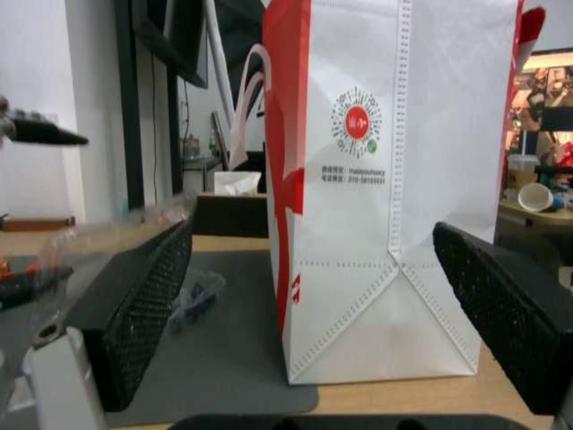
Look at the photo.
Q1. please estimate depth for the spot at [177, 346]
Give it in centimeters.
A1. approximately 33.9 cm

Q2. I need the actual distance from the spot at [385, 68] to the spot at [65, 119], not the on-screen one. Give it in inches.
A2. approximately 34.4 in

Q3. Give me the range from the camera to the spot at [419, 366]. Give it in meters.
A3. approximately 0.272 m

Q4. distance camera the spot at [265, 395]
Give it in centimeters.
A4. approximately 27.3 cm

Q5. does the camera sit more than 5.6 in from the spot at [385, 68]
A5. yes

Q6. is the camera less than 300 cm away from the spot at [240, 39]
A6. yes

